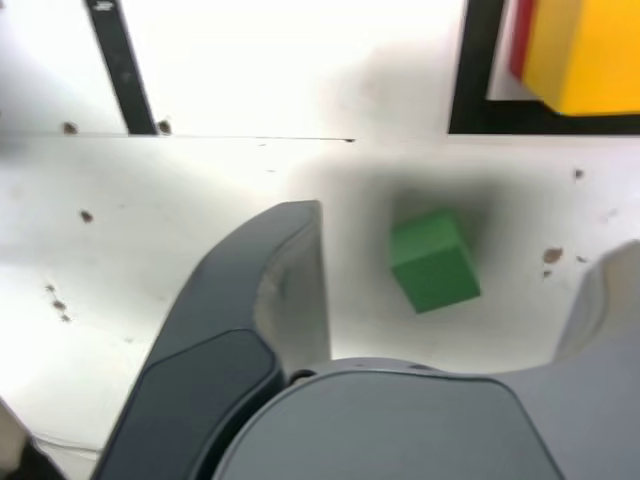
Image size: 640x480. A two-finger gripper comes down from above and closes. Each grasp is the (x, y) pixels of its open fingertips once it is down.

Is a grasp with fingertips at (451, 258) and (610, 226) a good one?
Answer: No

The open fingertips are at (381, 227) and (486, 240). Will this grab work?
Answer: Yes

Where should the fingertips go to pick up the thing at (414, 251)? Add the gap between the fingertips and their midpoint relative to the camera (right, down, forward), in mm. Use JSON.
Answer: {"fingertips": [[385, 266], [484, 232]], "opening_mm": 63, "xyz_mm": [72, 6, 242]}

